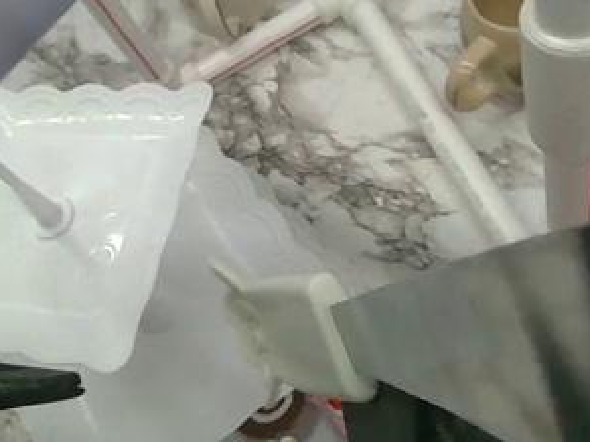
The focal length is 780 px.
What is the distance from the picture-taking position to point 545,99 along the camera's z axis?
0.861ft

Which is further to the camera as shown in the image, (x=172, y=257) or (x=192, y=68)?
(x=192, y=68)

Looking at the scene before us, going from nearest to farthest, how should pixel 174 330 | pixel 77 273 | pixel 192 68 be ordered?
pixel 77 273, pixel 174 330, pixel 192 68

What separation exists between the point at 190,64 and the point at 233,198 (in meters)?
0.26

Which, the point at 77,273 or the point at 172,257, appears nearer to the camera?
the point at 77,273

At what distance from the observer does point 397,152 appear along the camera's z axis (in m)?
0.63

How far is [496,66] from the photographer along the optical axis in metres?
0.56

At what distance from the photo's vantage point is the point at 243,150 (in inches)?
26.68

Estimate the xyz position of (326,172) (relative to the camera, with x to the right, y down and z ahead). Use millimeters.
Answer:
(24, -39, 641)

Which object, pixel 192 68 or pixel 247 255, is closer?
pixel 247 255

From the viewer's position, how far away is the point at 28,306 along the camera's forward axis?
345 millimetres

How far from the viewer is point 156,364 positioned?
0.45 m

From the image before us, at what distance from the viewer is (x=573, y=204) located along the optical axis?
1.069 ft

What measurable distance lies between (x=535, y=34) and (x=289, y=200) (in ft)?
1.33

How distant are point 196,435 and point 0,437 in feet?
0.90

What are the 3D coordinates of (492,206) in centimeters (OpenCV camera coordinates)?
(13.3, -1.0, 55.3)

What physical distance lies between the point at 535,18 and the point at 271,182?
421 millimetres

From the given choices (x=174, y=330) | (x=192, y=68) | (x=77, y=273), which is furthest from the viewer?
(x=192, y=68)

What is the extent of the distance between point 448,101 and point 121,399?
1.023 ft

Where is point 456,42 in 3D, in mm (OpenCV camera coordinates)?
(132, -148, 661)

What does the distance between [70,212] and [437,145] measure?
1.037 feet

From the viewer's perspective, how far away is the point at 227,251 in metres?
0.48

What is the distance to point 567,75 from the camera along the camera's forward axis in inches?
9.69
